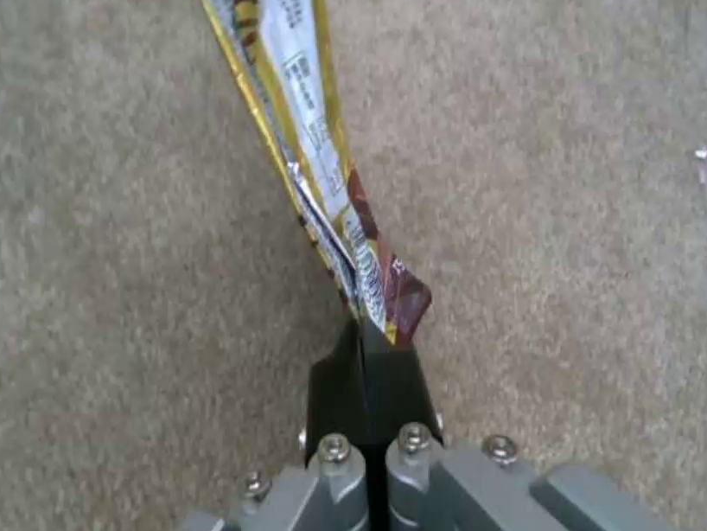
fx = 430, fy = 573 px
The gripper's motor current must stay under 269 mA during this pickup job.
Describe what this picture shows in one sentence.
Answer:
A gripper with dark fingertips holds a crumpled gold, white and maroon wrapper above a beige-brown carpet.
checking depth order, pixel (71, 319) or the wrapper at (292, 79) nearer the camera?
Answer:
wrapper at (292, 79)
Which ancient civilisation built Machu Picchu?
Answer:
Machu Picchu was built by the Inca civilisation.
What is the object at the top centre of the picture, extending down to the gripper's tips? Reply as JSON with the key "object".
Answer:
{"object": "wrapper"}
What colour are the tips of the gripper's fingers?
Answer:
Black
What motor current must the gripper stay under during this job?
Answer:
The gripper's motor current must stay under 269 mA.
